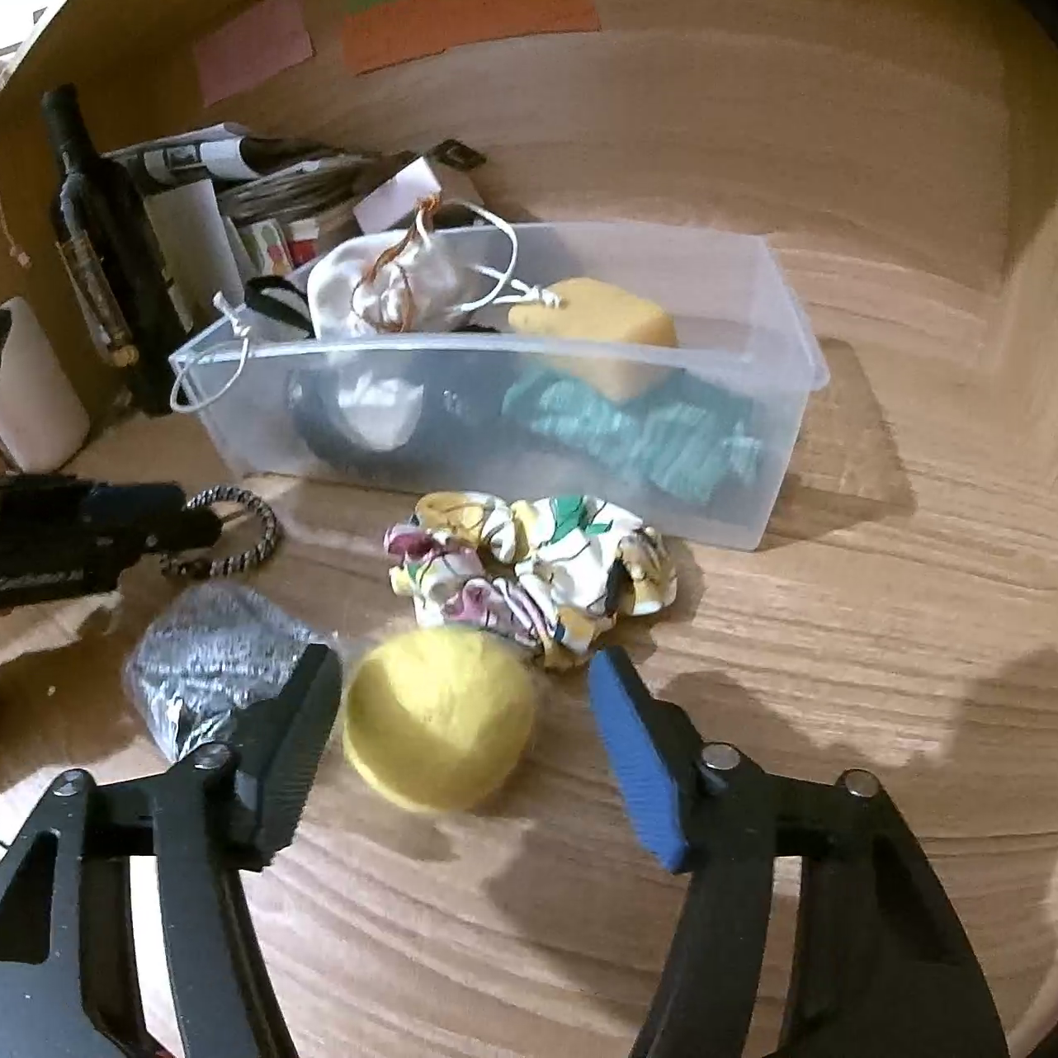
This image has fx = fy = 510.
Operator: When the yellow felt ball is moved to the dark wine bottle, does it go right or left in the photo?
Robot: left
Operator: Tell me the move, in the camera's own directions (left/right, up/down, forward/back), that brings the dark wine bottle seen at column 101, row 233 to where the floral scrunchie seen at column 543, row 564 is. Answer in inches. Use signs: + is left and up and forward.
Robot: [-10.8, -8.5, -3.5]
Operator: which way does the teal knit cloth seen at column 634, row 440 need to move to get to the dark wine bottle? left or right?
Robot: left
Operator: In the image, does the yellow felt ball appear up or down from the dark wine bottle?
Robot: down
Operator: To reach the dark wine bottle, which is stationary, would the teal knit cloth seen at column 634, row 440 move closer to the camera or farther from the camera?
Robot: farther
Operator: In the camera image, is the yellow felt ball up or down from the teal knit cloth seen at column 634, row 440?
Robot: down
